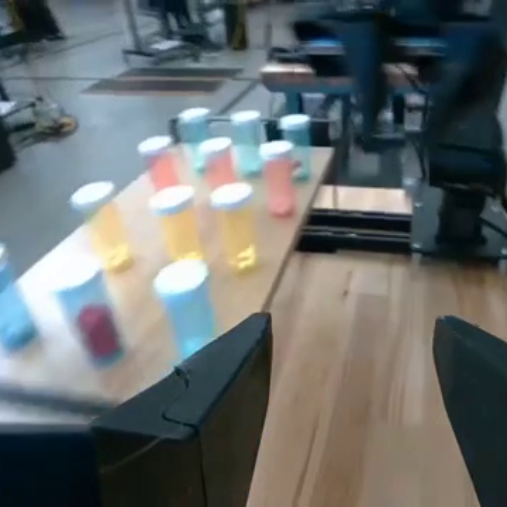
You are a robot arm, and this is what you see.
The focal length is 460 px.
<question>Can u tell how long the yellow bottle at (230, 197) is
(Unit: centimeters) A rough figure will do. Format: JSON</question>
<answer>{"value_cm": 6}</answer>
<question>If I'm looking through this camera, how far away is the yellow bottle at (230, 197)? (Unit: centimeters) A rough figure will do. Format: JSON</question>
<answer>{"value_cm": 31}</answer>
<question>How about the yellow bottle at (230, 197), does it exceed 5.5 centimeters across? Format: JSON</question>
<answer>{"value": false}</answer>
